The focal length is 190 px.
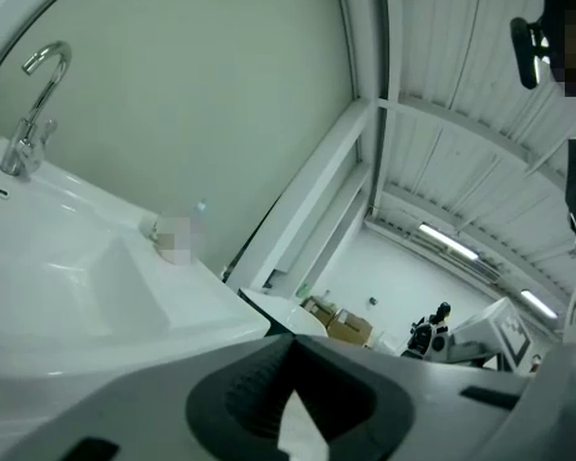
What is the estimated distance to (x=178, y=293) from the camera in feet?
1.093

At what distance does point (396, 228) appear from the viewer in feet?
12.413

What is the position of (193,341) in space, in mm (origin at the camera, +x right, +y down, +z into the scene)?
(-124, 142, 207)

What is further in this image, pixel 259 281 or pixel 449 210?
pixel 449 210

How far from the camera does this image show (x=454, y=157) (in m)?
1.715

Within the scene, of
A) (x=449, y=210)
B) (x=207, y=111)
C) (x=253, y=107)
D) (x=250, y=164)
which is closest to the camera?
(x=207, y=111)

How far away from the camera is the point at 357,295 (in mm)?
3729

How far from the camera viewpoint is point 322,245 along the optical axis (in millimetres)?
2302

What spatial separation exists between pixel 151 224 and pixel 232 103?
645 millimetres

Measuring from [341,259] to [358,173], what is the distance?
7.011ft

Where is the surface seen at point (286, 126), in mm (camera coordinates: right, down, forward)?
(-12, -678, 1141)

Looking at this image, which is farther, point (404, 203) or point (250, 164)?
point (404, 203)

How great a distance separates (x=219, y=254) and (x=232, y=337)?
1049 millimetres

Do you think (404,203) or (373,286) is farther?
(373,286)

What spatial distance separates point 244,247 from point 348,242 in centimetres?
280.6

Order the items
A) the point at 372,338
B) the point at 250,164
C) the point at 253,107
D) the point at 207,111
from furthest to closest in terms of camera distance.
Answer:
the point at 372,338
the point at 250,164
the point at 253,107
the point at 207,111

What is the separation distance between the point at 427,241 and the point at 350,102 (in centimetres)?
332.9

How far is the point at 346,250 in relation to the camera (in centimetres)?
403.7

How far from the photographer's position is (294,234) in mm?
1536

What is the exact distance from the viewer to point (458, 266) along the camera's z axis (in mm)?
3025

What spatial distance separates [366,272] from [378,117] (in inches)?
120.25

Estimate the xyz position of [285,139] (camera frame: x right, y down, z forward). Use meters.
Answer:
(-0.020, -0.613, 1.207)

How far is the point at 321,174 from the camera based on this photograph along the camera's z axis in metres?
1.451
